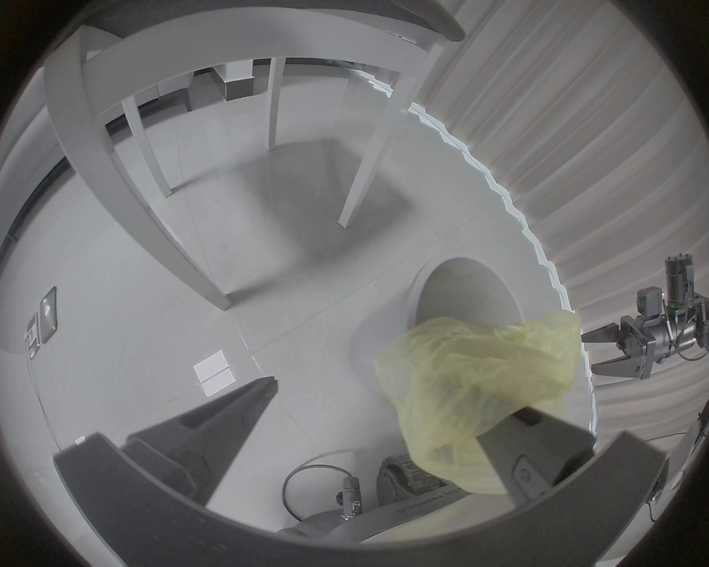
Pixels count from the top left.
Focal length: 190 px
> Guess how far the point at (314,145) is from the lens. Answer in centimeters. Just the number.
55.9
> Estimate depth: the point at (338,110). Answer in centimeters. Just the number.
72.3
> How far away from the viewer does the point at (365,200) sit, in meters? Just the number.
0.530
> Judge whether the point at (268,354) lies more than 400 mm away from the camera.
Nope
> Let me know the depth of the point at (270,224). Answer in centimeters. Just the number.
41.2
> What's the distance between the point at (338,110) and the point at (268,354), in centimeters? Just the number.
104.9
